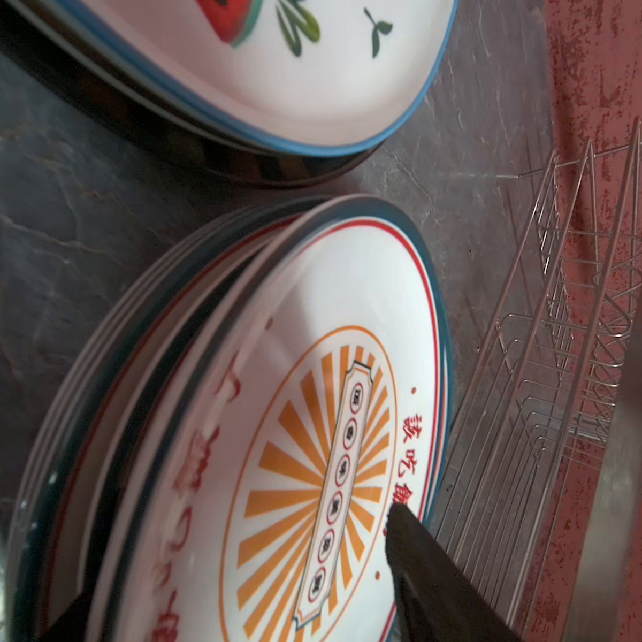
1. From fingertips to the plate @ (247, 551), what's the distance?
The fingertips are 1.5 centimetres from the plate @ (247, 551).
